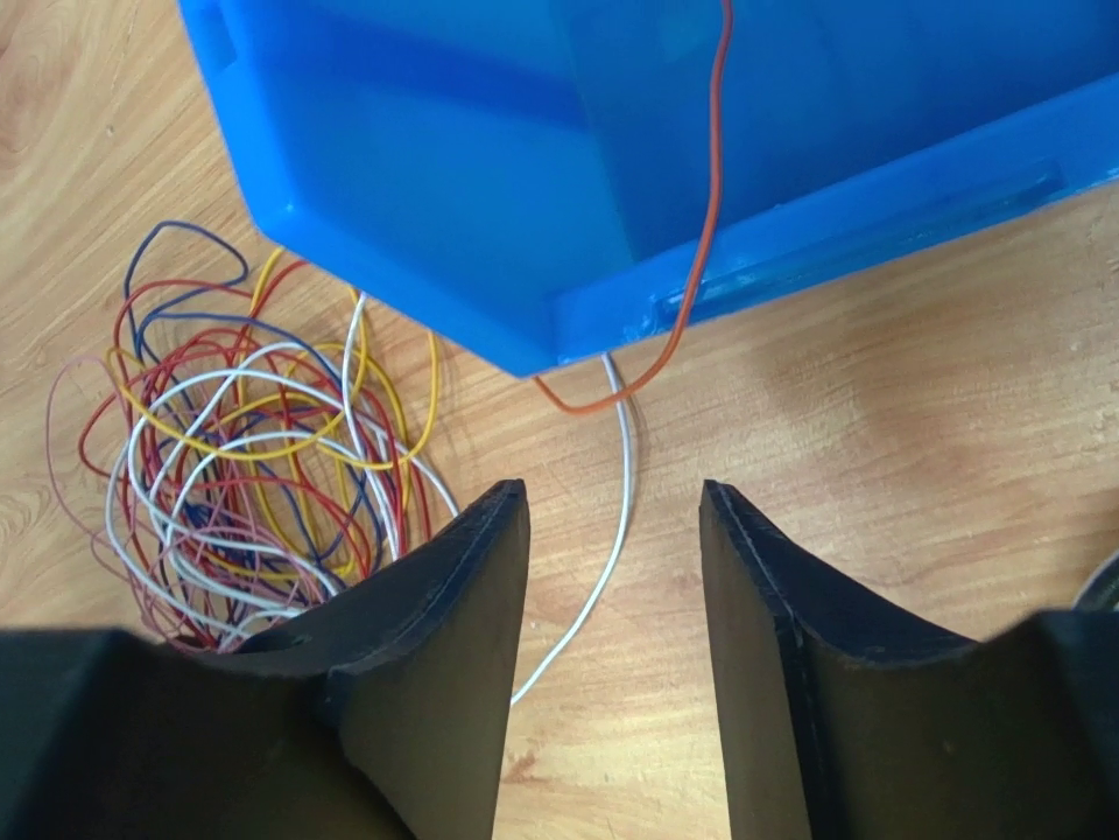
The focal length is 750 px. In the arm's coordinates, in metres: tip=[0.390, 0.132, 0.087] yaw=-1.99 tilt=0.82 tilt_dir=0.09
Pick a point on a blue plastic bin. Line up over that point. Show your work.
Blue plastic bin: at (465, 135)
Going straight down, the gripper lands at: (732, 434)
Error right in the picture ≈ -0.038 m
Error up in the picture ≈ 0.074 m
Picture right, in the arm's axes = (cos(yaw), sin(yaw)) = (cos(-1.99), sin(-1.99)) = (-0.407, -0.913)
Picture up, in the arm's axes = (-sin(yaw), cos(yaw)) = (0.913, -0.407)
Move = error right × picture right + error up × picture up = -0.038 × (-0.407, -0.913) + 0.074 × (0.913, -0.407) = (0.083, 0.005) m
Target = tip + move = (0.390, 0.132) + (0.083, 0.005) = (0.473, 0.137) m
Distance to move = √(0.083² + 0.005²) = 0.083 m
Lined up before the move (within 0.02 m)? 0.083 ≥ 0.02, so no
